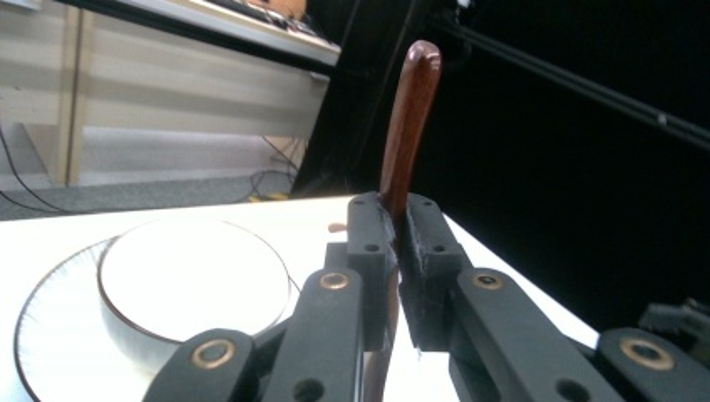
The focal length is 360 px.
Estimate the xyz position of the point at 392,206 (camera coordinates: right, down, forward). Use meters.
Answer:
(0.010, 0.001, 0.096)

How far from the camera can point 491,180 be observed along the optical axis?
1342 millimetres

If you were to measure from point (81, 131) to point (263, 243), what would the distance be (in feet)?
4.228

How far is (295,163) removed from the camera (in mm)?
2167

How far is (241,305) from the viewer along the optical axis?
0.232m

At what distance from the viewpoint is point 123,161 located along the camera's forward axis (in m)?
1.468

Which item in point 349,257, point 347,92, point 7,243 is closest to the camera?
point 349,257

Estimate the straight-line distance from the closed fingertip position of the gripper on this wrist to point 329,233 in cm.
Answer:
36.4

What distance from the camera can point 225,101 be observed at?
5.024ft

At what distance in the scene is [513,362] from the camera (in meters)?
0.052

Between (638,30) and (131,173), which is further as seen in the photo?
(131,173)

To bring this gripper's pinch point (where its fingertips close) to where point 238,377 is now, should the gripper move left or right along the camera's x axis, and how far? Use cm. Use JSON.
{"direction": "left", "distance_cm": 2.6}

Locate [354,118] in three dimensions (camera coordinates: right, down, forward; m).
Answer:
(-0.005, -0.348, 1.522)

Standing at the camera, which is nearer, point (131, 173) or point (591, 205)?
point (591, 205)

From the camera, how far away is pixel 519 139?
1268 mm

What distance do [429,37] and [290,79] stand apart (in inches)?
25.97

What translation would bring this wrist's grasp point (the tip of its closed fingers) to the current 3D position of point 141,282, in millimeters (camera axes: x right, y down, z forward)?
(-135, 40, 98)

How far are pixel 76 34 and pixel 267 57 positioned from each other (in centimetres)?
55.3

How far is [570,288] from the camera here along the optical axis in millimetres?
1193

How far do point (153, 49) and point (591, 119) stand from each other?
144.7 centimetres

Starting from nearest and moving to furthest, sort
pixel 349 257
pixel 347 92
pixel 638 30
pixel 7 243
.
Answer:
pixel 349 257 → pixel 7 243 → pixel 638 30 → pixel 347 92

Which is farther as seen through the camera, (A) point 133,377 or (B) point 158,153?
(B) point 158,153

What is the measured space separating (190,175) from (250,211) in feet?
4.413

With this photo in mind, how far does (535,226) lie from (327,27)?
56.59 inches

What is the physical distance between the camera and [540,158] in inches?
48.32

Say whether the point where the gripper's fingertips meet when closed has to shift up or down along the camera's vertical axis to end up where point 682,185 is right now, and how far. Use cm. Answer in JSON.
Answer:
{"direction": "up", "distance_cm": 5.2}

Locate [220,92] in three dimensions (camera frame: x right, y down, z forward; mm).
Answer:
(-556, -446, 1491)
